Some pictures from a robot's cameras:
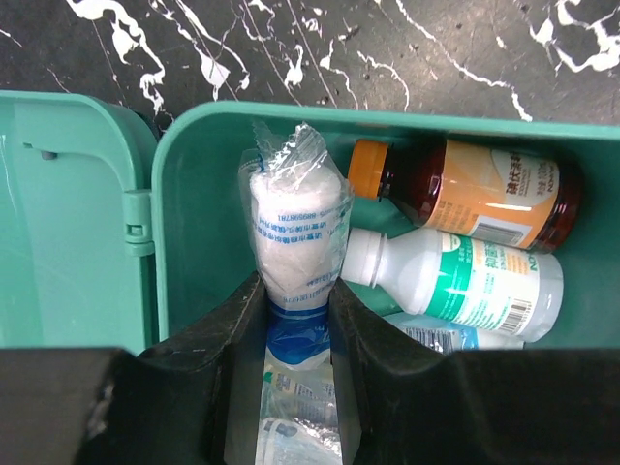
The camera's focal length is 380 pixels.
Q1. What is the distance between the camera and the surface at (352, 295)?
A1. 11.6 centimeters.

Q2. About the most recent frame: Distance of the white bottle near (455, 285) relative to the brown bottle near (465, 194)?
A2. 4.2 centimeters.

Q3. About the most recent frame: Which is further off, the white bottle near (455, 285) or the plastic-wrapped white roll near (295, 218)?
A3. The white bottle.

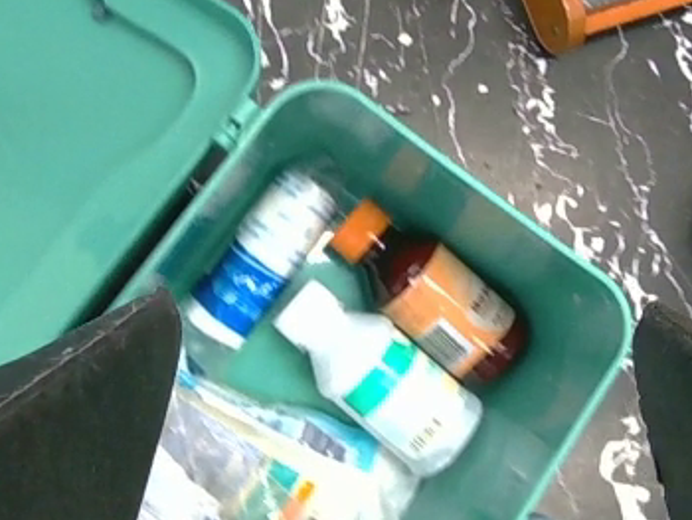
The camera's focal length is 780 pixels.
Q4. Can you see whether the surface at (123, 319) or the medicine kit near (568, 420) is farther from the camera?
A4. The medicine kit near (568, 420).

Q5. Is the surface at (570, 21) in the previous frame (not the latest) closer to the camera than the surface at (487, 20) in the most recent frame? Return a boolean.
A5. True

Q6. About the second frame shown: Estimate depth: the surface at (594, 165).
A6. 41.0 centimeters.

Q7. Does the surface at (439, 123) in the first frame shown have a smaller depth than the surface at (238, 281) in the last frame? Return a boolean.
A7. True

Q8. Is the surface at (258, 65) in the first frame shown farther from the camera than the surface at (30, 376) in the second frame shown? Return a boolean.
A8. True

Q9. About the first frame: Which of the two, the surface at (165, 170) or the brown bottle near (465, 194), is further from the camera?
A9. The brown bottle near (465, 194).

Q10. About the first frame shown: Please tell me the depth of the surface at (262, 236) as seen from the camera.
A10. 11.0 centimeters.

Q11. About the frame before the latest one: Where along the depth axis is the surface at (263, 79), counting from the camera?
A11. 21.5 centimeters.

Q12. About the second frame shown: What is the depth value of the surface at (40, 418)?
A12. 10.1 centimeters.

